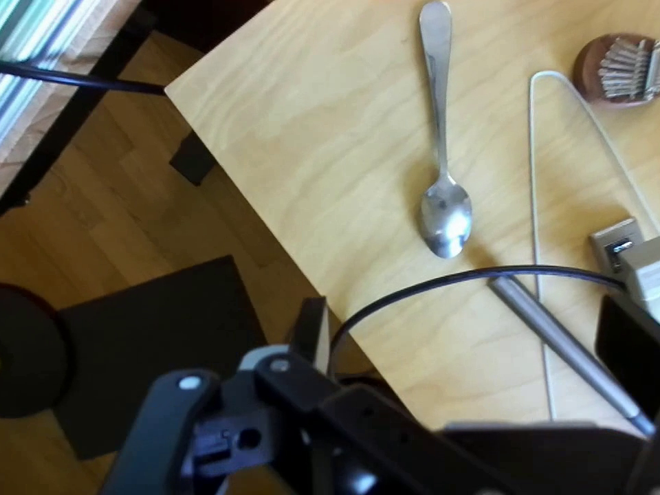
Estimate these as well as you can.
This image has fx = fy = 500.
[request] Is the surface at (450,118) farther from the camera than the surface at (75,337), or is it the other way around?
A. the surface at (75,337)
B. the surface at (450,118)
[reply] A.
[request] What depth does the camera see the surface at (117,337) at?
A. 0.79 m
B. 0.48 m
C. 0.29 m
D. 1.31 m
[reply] D.
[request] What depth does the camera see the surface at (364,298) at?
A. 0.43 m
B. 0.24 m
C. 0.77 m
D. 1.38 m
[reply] A.
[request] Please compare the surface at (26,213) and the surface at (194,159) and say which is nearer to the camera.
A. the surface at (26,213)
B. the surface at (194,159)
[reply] B.
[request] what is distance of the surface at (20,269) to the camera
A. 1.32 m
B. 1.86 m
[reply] A.
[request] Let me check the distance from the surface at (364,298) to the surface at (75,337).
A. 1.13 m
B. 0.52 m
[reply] A.
